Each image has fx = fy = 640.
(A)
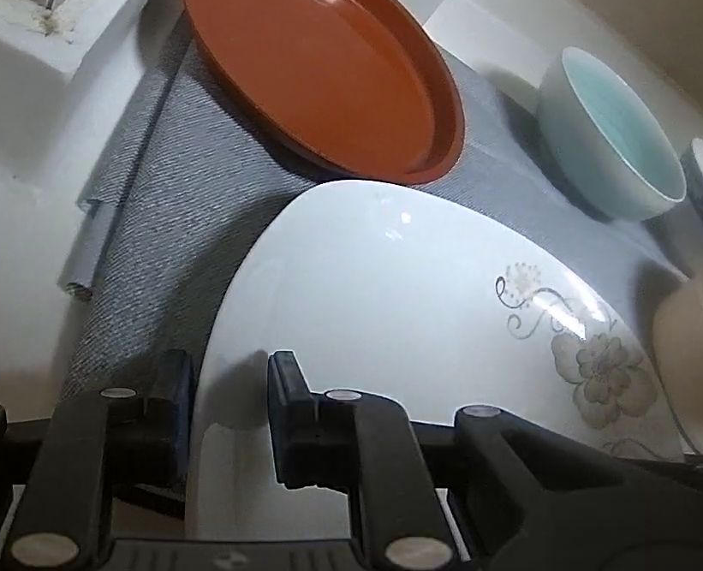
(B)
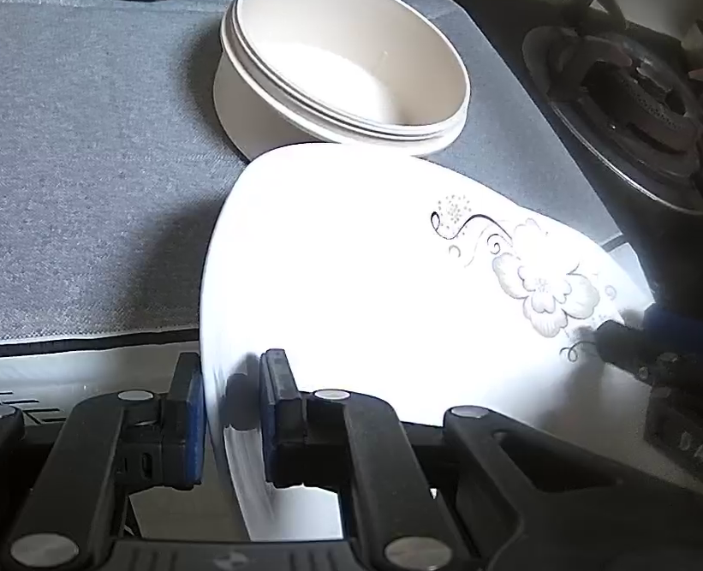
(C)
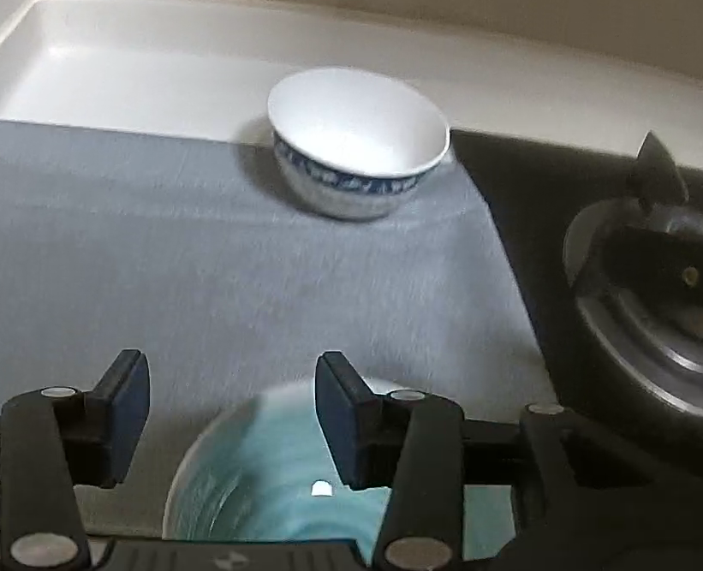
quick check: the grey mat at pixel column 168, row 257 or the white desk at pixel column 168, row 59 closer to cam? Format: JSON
{"estimate": "grey mat"}
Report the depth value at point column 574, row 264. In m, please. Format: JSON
{"estimate_m": 0.427}
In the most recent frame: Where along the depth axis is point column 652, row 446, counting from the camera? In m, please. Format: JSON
{"estimate_m": 0.336}
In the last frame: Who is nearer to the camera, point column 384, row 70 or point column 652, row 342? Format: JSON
{"estimate": "point column 652, row 342"}
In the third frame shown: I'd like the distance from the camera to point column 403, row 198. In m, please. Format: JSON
{"estimate_m": 0.399}
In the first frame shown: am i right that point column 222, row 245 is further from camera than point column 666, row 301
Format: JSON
{"estimate": false}
